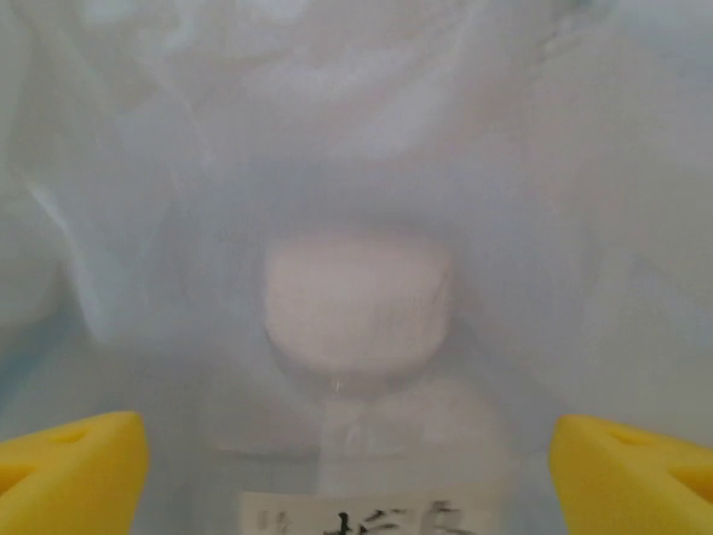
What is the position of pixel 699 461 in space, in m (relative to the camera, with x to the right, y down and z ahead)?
(0.052, 0.029, 0.073)

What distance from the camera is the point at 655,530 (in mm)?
66

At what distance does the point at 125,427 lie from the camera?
0.09m

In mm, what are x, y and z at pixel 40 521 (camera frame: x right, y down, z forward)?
(-42, 34, 63)

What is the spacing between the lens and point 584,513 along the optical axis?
0.273 ft

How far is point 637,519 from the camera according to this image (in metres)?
0.07

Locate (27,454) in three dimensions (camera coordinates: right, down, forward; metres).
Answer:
(-0.051, 0.029, 0.071)

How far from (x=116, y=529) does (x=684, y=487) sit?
9.0 cm

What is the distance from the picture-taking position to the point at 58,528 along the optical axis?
6.7 cm

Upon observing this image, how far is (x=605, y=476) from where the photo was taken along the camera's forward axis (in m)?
0.08

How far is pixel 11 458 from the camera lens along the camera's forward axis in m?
0.07

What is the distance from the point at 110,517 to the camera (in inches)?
3.18

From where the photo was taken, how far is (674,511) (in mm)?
62
